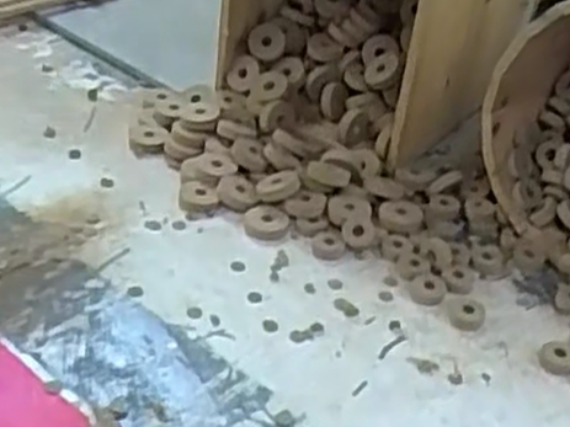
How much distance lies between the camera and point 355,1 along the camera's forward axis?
2.773 ft

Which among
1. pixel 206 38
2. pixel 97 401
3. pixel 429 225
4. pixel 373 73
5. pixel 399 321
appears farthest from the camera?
pixel 206 38

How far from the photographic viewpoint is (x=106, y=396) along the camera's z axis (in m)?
0.561

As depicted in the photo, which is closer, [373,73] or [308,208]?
[308,208]

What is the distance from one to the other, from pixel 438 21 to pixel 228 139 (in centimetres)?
20.6

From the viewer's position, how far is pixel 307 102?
0.820 metres

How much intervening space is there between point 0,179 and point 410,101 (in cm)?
33.6

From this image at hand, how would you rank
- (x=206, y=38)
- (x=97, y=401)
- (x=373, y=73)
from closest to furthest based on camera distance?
(x=97, y=401)
(x=373, y=73)
(x=206, y=38)

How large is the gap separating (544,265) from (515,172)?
77 mm

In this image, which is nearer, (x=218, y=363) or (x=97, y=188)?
(x=218, y=363)

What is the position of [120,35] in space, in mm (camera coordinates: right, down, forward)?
(-173, -187, 966)

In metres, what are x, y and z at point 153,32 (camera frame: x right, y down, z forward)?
(-0.147, -0.202, 1.026)

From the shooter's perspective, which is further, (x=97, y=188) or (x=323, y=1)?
(x=323, y=1)

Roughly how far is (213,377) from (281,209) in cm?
18.2

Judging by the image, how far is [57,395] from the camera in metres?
0.554

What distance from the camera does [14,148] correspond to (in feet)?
2.557

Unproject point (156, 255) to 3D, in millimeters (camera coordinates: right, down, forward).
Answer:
(-94, 31, 680)

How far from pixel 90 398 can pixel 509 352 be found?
28.0 centimetres

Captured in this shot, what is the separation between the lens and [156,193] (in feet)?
2.439

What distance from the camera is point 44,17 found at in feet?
3.235

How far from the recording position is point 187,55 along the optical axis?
41.38 inches

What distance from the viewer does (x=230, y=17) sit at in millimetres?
810

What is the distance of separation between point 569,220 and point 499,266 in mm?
66
